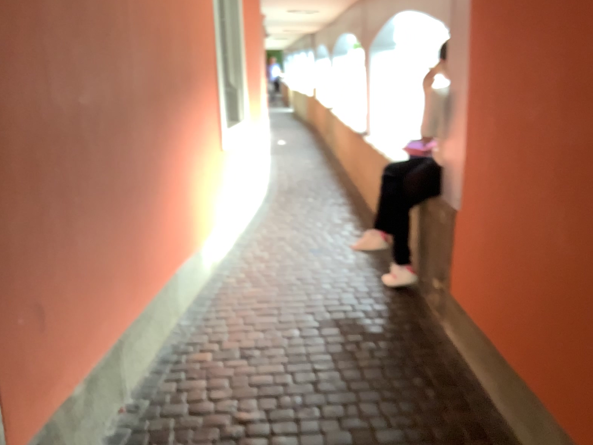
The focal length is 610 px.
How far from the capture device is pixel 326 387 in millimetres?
2644

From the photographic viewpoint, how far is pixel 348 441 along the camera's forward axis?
2.25 meters

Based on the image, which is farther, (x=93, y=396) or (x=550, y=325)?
(x=93, y=396)

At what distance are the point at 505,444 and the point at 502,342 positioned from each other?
0.42 m

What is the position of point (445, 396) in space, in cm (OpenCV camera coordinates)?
(63, 73, 254)

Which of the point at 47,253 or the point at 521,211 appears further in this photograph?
the point at 521,211

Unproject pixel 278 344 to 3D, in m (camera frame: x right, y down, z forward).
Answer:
(-0.09, 0.62, 3.07)

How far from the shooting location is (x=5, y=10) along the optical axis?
1657 millimetres

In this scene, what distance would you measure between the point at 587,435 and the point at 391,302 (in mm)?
1830

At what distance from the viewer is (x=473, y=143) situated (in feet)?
9.27

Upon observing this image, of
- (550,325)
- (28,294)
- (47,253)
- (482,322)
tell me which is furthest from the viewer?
(482,322)

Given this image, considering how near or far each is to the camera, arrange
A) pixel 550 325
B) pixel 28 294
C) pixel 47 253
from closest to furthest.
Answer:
1. pixel 28 294
2. pixel 47 253
3. pixel 550 325

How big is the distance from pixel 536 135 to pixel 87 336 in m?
1.71

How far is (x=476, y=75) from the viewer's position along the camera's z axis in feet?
9.06

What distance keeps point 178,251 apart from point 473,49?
70.0 inches

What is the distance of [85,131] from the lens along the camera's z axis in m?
2.14

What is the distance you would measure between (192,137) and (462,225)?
1579mm

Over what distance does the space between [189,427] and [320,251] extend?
2400 mm

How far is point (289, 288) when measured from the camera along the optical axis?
3.86 metres

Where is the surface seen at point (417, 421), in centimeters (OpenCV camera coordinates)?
(47, 78, 237)

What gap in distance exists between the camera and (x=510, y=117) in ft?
7.62

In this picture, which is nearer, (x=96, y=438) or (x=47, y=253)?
(x=47, y=253)

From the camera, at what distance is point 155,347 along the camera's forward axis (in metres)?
2.83
